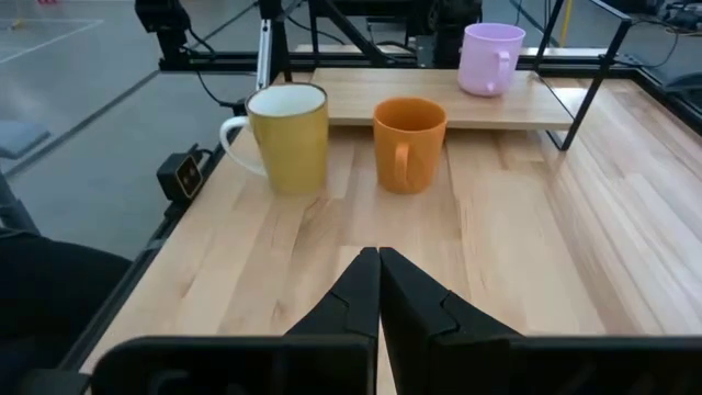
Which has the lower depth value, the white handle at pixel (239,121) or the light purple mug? white handle
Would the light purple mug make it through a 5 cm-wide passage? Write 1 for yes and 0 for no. 0
